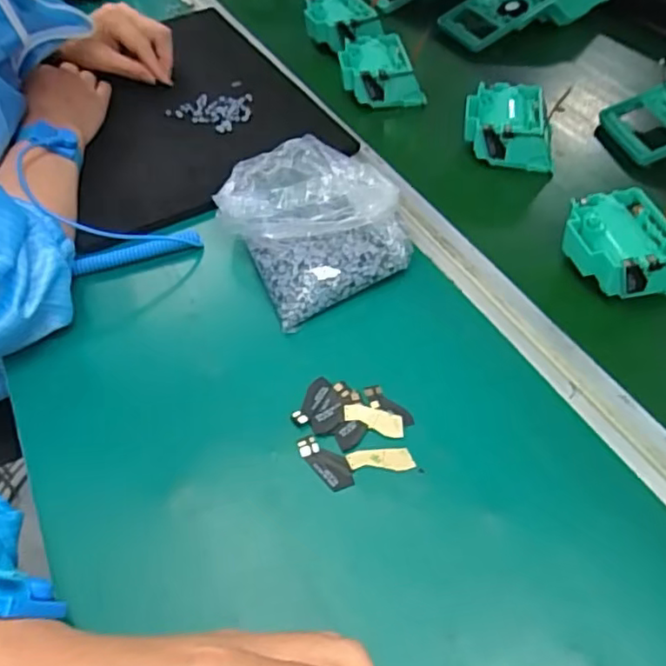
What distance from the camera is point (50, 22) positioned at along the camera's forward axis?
566 mm

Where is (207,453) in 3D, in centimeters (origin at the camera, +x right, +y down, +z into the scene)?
(-7.4, 7.1, 36.4)

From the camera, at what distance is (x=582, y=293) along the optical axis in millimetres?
459

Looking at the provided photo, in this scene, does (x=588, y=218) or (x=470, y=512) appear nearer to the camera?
(x=470, y=512)

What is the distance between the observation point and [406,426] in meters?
0.369

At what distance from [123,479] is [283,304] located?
0.150 m

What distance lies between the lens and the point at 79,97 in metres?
0.573

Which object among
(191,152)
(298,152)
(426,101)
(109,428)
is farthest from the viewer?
(426,101)

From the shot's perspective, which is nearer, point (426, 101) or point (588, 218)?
point (588, 218)

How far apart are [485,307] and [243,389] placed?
17.6 cm

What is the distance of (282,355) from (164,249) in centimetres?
14.2

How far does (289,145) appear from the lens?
489 millimetres

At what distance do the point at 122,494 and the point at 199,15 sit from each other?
0.636m

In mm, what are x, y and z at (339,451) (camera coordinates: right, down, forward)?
(4, 69, 359)

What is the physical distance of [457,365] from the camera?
0.403 m

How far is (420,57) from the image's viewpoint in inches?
26.81

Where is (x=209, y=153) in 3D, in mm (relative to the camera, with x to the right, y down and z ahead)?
(-111, -161, 556)

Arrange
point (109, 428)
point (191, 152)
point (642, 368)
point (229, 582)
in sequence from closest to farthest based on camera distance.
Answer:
1. point (229, 582)
2. point (109, 428)
3. point (642, 368)
4. point (191, 152)

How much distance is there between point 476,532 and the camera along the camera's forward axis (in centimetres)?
32.4

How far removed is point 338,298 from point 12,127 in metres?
0.292

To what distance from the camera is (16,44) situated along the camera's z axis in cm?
47.5

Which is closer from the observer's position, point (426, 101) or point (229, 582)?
point (229, 582)

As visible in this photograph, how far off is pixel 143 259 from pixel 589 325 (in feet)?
1.105
